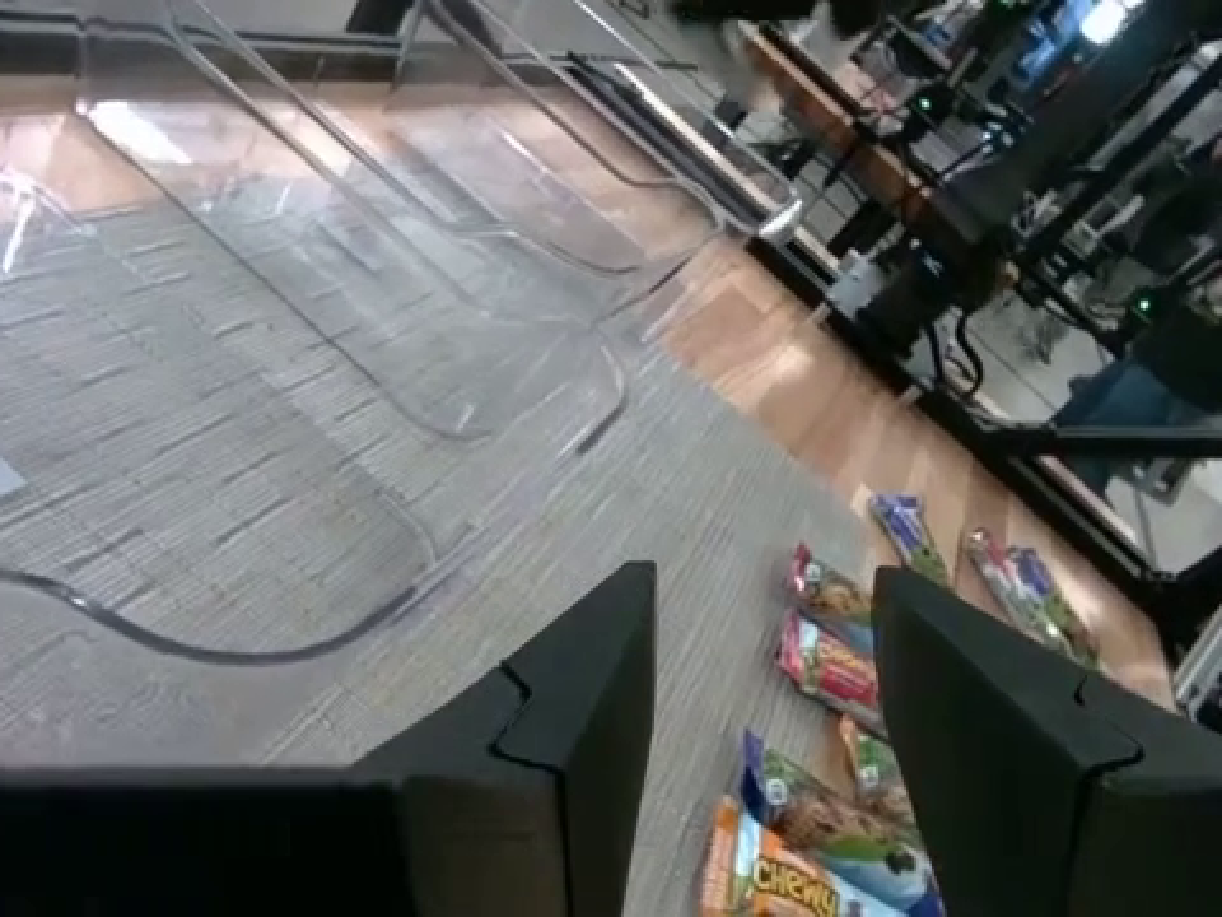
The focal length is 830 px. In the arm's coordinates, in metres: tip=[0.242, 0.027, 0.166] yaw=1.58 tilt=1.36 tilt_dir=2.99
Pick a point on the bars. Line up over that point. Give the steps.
Bars: pixel (838, 666)
Going straight down, the gripper lands: below the image
Gap right in the image ≈ 0.167 m
Gap up in the image ≈ 0.177 m
Image right, in the arm's axes = (cos(yaw), sin(yaw)) = (cos(1.58), sin(1.58)) = (-0.009, 1.000)
Image up, in the arm's axes = (-sin(yaw), cos(yaw)) = (-1.000, -0.009)
Move = gap right × image right + gap up × image up = 0.167 × (-0.009, 1.000) + 0.177 × (-1.000, -0.009) = (-0.179, 0.165) m
Target = tip + move = (0.242, 0.027) + (-0.179, 0.165) = (0.063, 0.192) m
Distance to move = √((-0.179)² + 0.165²) = 0.243 m
Lined up to begin with (within 0.02 m)? 0.243 ≥ 0.02, so no
